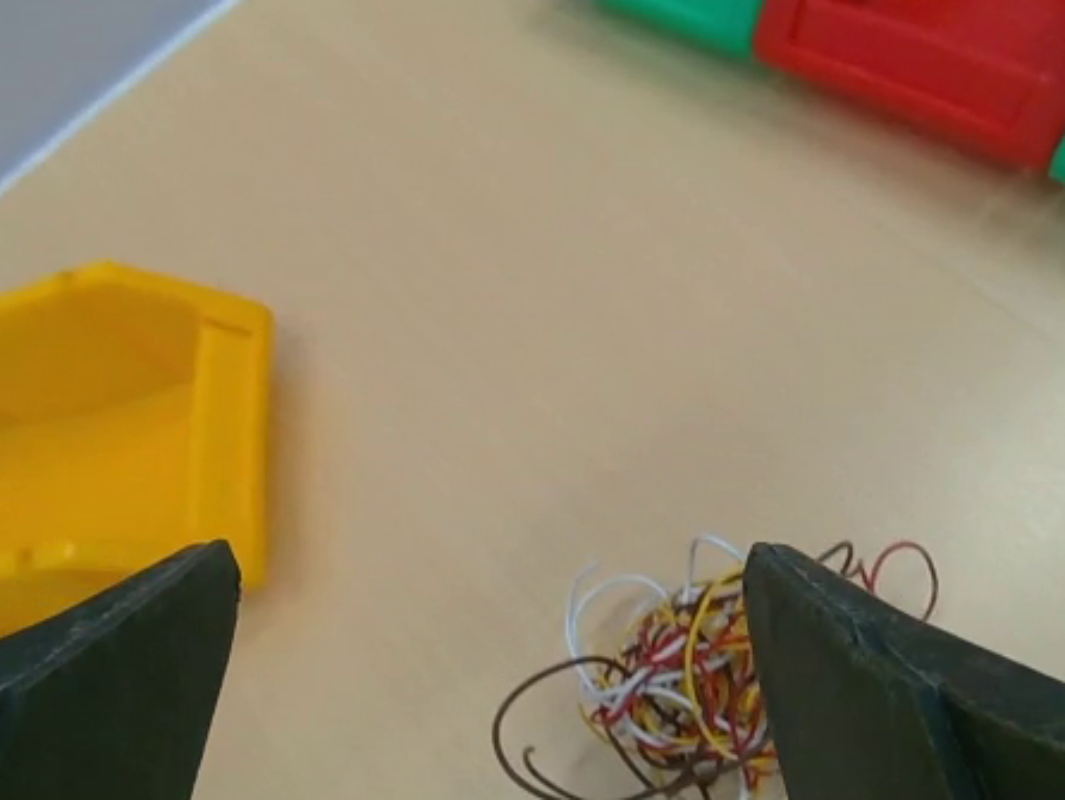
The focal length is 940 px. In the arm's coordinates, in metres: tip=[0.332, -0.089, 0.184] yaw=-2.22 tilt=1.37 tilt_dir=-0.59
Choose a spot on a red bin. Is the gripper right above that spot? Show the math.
Red bin: at (961, 1)
Going straight down, the gripper lands at: (665, 733)
Error right in the picture ≈ 0.141 m
Error up in the picture ≈ 0.278 m
Picture right, in the arm's axes = (cos(yaw), sin(yaw)) = (cos(-2.22), sin(-2.22)) = (-0.605, -0.797)
Picture up, in the arm's axes = (-sin(yaw), cos(yaw)) = (0.797, -0.605)
Move = error right × picture right + error up × picture up = 0.141 × (-0.605, -0.797) + 0.278 × (0.797, -0.605) = (0.136, -0.281) m
Goal = tip + move = (0.332, -0.089) + (0.136, -0.281) = (0.468, -0.370) m
Distance to move = √(0.136² + (-0.281)²) = 0.312 m
Lined up (within 0.02 m)? 0.312 ≥ 0.02, so no
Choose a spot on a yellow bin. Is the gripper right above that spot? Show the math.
Yellow bin: at (1, 454)
Going straight down, the gripper lands at: (665, 733)
Error right in the picture ≈ -0.293 m
Error up in the picture ≈ 0.141 m
Picture right, in the arm's axes = (cos(yaw), sin(yaw)) = (cos(-2.22), sin(-2.22)) = (-0.605, -0.797)
Picture up, in the arm's axes = (-sin(yaw), cos(yaw)) = (0.797, -0.605)
Move = error right × picture right + error up × picture up = -0.293 × (-0.605, -0.797) + 0.141 × (0.797, -0.605) = (0.290, 0.148) m
Goal = tip + move = (0.332, -0.089) + (0.290, 0.148) = (0.622, 0.059) m
Distance to move = √(0.290² + 0.148²) = 0.326 m
Lined up (within 0.02 m)? 0.326 ≥ 0.02, so no
